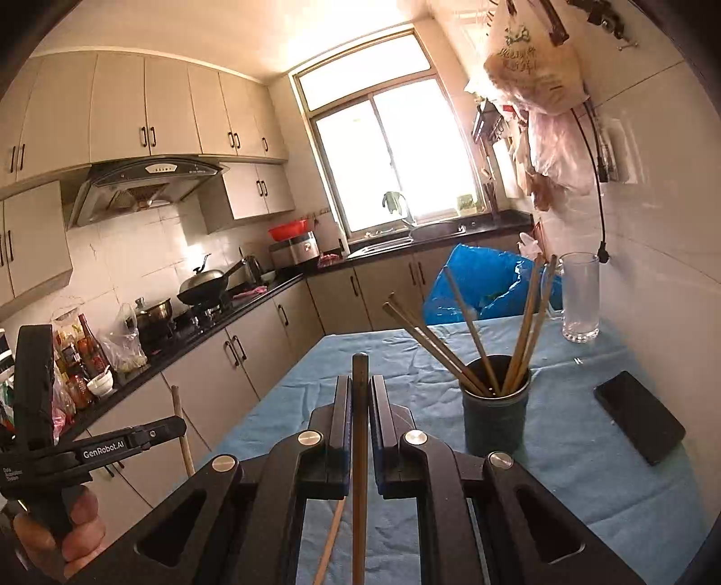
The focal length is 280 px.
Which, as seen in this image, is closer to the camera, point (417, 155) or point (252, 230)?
point (417, 155)

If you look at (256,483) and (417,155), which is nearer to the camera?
(256,483)

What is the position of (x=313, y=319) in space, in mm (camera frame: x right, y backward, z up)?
(-278, -1847, -53)

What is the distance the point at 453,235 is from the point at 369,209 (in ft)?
3.10

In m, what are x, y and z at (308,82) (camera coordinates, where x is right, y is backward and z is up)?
(-0.424, -1.820, 2.063)

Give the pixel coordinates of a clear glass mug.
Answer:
(581, 297)

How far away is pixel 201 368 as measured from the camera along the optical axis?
3.321 ft

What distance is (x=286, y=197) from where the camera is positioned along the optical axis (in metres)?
2.14

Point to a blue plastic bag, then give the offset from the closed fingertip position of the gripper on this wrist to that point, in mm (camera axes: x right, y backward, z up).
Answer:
(478, 284), offset (389, -685, 123)

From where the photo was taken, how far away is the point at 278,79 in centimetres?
177.5

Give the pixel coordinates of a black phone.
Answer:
[640, 416]

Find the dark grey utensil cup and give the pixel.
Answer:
[494, 419]

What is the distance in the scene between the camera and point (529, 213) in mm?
1214

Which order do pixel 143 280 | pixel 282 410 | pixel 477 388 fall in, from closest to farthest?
1. pixel 477 388
2. pixel 282 410
3. pixel 143 280

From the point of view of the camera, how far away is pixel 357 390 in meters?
0.12

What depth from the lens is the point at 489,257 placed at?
0.78 m

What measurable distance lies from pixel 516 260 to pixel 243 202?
1670mm

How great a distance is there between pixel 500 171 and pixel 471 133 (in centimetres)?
37.7

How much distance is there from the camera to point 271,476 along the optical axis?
62mm

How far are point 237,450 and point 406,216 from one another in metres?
1.77

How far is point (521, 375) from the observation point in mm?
251
